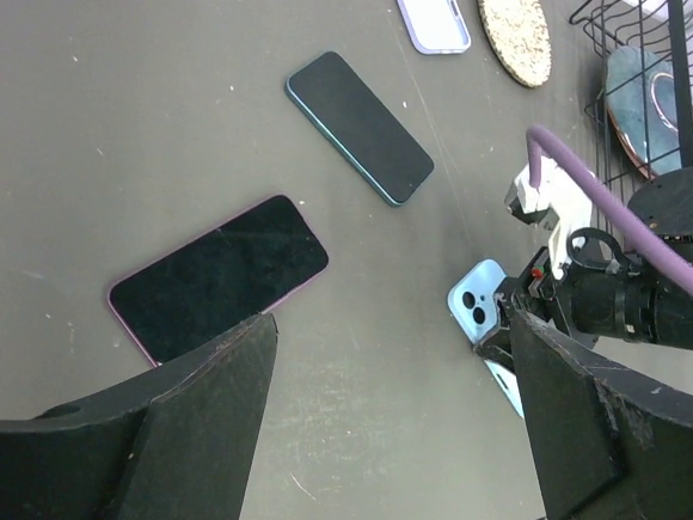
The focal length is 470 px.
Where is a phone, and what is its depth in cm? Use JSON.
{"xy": [327, 90], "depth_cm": 41.2}
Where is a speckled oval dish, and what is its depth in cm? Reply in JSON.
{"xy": [508, 2], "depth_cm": 58.0}
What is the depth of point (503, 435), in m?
0.432
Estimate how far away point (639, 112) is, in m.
0.592
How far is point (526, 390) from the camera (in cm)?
13.0
